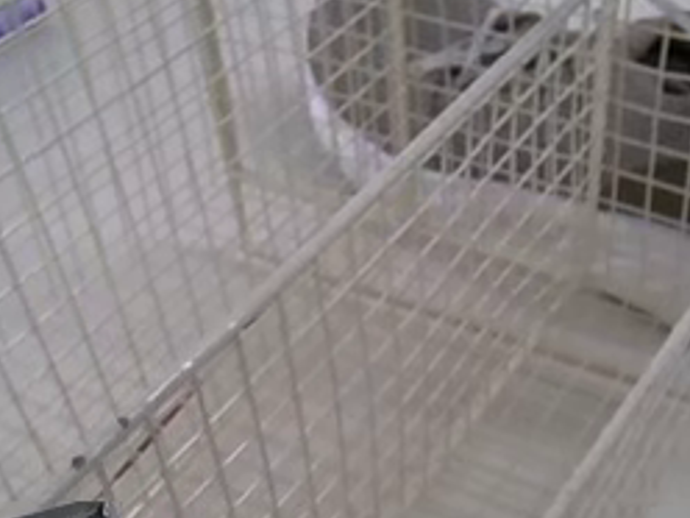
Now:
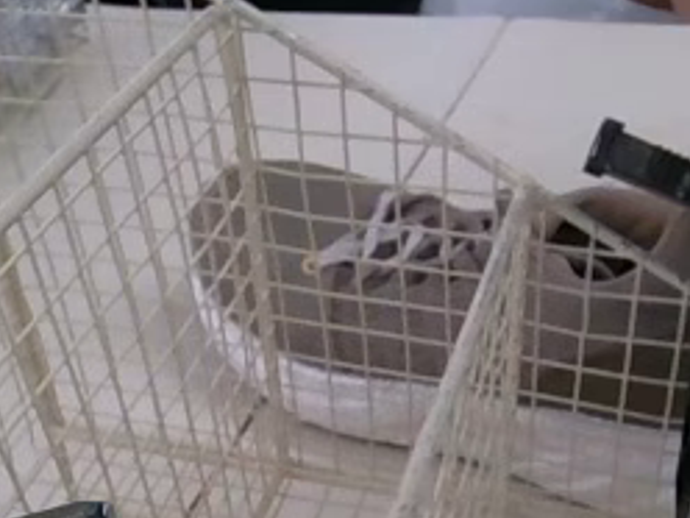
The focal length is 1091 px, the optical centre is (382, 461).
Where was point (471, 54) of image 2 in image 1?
out of view
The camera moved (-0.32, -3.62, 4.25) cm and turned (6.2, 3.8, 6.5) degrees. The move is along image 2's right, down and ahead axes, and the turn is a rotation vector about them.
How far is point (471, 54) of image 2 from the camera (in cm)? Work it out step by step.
Match in image 1: out of view, so can't triangulate
Estimated depth ~ 69.0 cm
